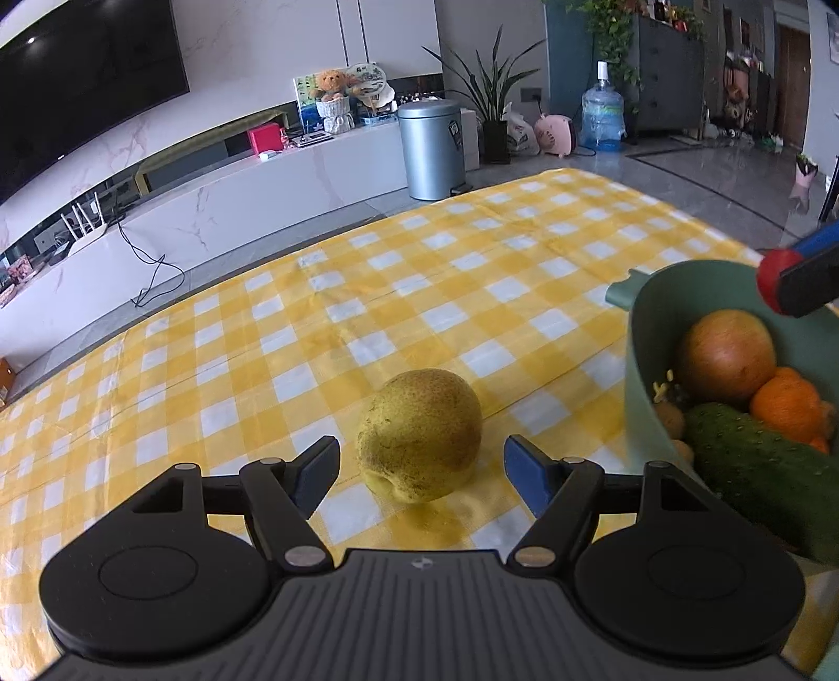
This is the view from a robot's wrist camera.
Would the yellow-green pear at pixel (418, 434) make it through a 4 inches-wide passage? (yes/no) Yes.
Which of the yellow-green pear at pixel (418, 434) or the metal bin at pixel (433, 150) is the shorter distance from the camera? The yellow-green pear.
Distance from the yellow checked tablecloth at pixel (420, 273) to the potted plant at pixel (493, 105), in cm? 175.1 centimetres.
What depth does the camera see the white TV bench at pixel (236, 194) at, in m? 1.296 metres.
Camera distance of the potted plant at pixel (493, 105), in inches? 64.3 inches.
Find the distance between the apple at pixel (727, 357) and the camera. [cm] 16.6 centimetres.
